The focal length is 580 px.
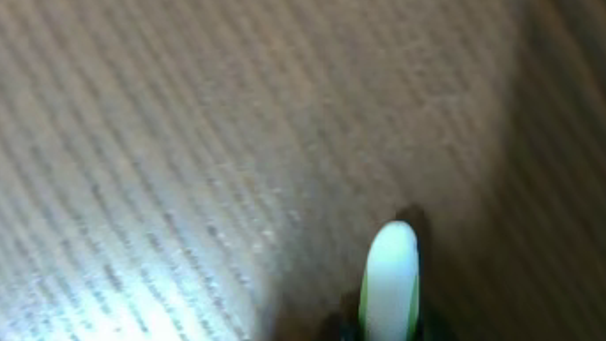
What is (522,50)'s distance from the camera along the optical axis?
9.8 cm

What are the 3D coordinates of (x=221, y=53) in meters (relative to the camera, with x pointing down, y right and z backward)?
(-0.020, -0.014, -0.102)

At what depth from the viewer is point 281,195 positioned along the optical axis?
10.1 centimetres

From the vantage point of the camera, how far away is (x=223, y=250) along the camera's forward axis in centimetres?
10.1

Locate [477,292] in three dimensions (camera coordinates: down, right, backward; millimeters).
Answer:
(21, 30, -98)

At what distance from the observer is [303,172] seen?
0.100 metres

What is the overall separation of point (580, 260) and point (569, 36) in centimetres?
4.0

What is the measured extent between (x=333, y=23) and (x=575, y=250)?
0.191 ft

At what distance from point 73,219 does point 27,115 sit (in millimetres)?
20

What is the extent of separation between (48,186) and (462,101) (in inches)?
2.86

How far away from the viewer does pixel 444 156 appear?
0.099 metres

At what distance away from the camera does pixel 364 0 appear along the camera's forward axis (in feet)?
0.329

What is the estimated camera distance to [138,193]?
0.102 metres

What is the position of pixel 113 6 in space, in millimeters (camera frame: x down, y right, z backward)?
(-29, -33, -104)

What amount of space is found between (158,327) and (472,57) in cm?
7.1

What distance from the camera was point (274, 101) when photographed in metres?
0.101

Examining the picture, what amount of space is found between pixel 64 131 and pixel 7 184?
13 mm

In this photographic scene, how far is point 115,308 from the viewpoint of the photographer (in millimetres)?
102
